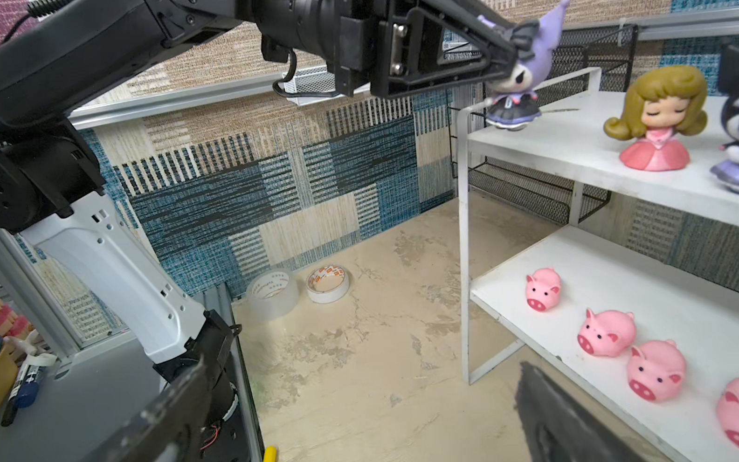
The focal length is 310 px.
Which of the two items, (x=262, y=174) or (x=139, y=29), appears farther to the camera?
(x=262, y=174)

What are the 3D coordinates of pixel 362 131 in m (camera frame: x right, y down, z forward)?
(-0.017, -0.238, 0.783)

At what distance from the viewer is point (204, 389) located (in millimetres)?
94

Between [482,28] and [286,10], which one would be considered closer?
[482,28]

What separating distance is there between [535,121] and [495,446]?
35.3 centimetres

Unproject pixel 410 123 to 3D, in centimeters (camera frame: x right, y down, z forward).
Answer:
(11.1, -27.4, 83.9)

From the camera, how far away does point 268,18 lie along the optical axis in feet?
0.765

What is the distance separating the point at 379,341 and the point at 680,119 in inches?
18.30

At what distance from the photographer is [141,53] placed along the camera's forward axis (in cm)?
23.0

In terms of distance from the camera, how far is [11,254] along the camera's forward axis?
0.537 metres

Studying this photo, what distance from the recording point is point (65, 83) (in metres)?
0.234

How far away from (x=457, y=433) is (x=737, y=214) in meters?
0.363

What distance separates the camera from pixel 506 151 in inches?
10.26

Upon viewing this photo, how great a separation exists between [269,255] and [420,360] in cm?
44.9

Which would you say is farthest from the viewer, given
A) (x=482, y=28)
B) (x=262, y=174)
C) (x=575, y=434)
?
(x=262, y=174)

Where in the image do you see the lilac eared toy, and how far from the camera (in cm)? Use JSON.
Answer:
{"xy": [519, 64], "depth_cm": 17.5}

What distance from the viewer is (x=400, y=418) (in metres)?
0.441

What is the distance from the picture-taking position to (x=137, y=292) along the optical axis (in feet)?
1.142
